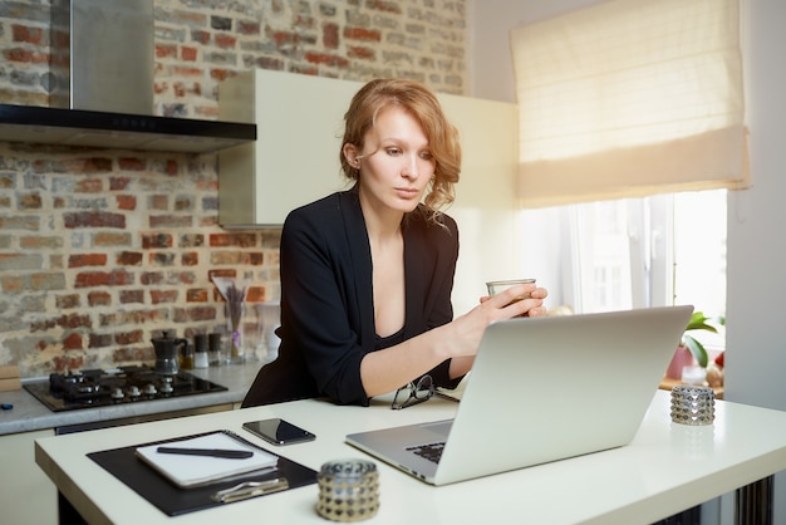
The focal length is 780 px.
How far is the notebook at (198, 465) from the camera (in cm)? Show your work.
Edge pixels: (136, 449), (278, 461)
Physical size across the line of sight ≈ 21.6 cm
Size in the image = √((278 - 136)² + (461 - 449)²) = 143 px
Depth = focal length × physical size / size in the image = 780 × 21.6 / 143 = 117.8 cm
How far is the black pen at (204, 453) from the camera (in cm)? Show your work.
Edge pixels: (156, 450), (253, 455)
Physical size across the line of sight ≈ 15.3 cm
Size in the image = √((253 - 156)² + (455 - 450)²) = 97 px
Depth = focal length × physical size / size in the image = 780 × 15.3 / 97 = 123.0 cm
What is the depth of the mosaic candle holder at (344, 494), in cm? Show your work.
Edge pixels: (317, 493), (380, 493)
Physical size across the line of sight ≈ 7.9 cm
Size in the image = 380 - 317 = 63 px
Depth = focal length × physical size / size in the image = 780 × 7.9 / 63 = 97.8 cm
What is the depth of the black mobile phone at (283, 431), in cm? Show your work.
Edge pixels: (242, 425), (315, 437)
Physical size across the line of sight ≈ 13.3 cm
Size in the image = √((315 - 242)² + (437 - 425)²) = 74 px
Depth = focal length × physical size / size in the image = 780 × 13.3 / 74 = 140.2 cm
